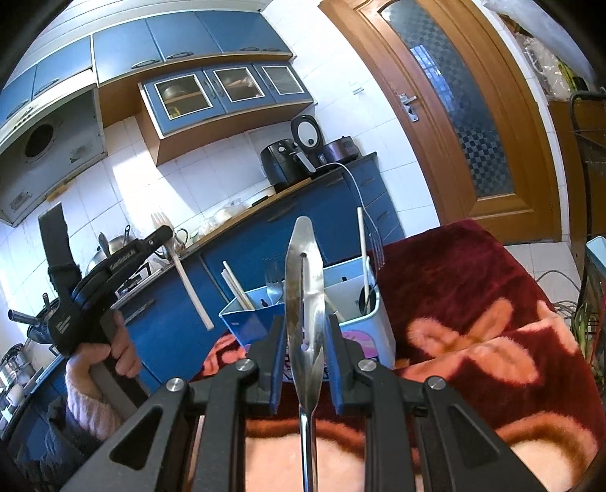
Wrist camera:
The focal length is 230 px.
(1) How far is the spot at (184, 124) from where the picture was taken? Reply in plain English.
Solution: Estimated at 843 mm.
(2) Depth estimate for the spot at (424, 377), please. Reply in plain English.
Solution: 184 mm.
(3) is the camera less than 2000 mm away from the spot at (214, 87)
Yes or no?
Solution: Yes.
